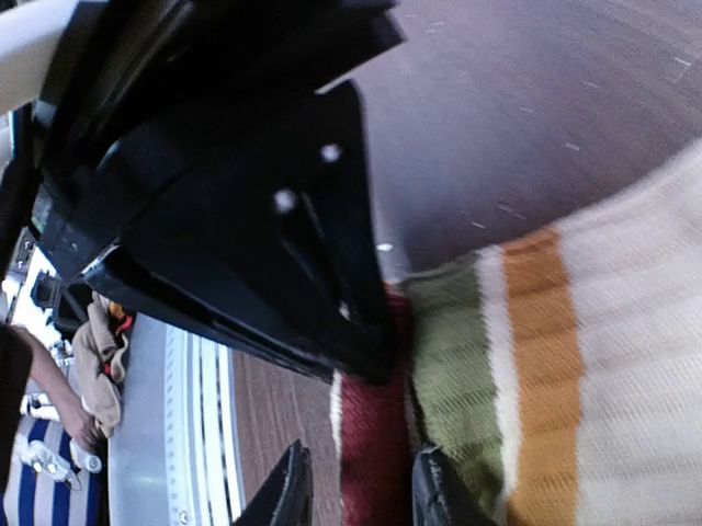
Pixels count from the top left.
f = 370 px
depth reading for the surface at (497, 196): 0.10m
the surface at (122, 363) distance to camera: 0.46m
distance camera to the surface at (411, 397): 0.09m
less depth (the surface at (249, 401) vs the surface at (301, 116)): the surface at (301, 116)
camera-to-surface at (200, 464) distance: 0.20m
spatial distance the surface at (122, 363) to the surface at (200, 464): 0.36m
